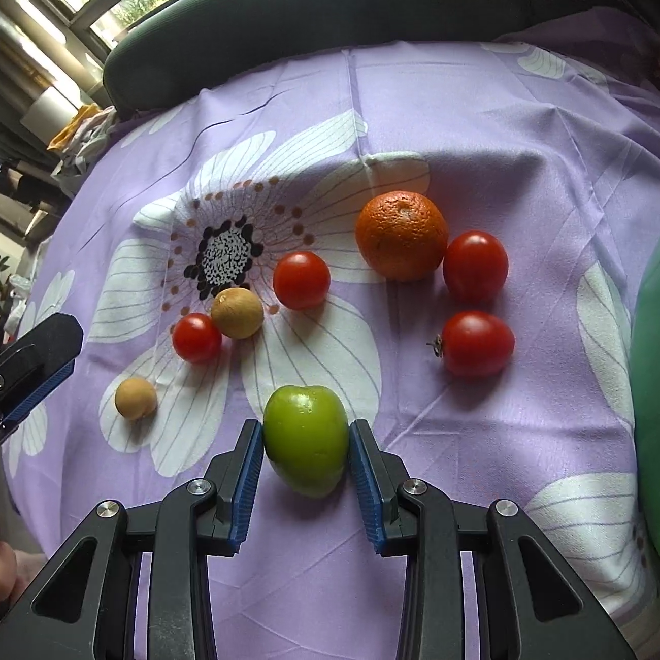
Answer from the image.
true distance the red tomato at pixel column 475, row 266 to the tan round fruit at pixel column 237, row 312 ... 109 millimeters
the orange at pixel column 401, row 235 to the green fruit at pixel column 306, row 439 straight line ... 87 millimeters
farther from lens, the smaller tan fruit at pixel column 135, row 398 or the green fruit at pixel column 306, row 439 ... The smaller tan fruit
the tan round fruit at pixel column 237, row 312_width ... 28 millimeters
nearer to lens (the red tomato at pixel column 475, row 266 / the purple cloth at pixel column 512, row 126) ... The red tomato
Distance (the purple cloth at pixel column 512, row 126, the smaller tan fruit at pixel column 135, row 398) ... 300 millimeters
